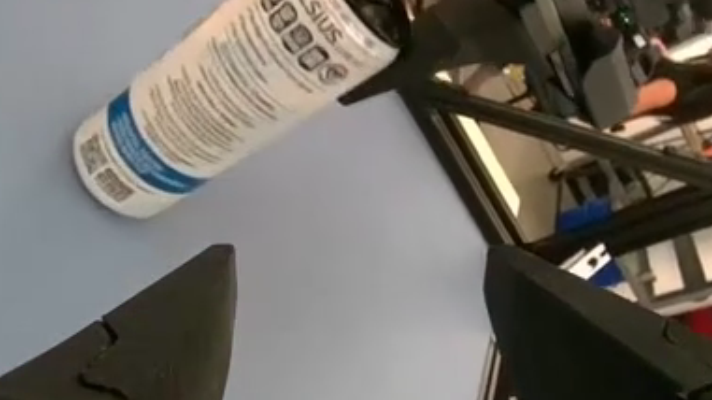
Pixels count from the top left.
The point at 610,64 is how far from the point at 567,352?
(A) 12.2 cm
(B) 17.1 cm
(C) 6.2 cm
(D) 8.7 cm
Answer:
(B)
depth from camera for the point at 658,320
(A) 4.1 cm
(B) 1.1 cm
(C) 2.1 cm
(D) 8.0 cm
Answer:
(D)
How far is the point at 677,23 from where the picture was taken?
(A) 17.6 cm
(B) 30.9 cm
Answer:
(A)
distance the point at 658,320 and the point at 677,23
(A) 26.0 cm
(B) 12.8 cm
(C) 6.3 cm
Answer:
(B)
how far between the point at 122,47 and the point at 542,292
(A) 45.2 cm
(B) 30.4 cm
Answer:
(B)
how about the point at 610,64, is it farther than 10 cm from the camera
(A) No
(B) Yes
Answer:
(B)
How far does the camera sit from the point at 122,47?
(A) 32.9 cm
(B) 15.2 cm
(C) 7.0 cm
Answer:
(A)
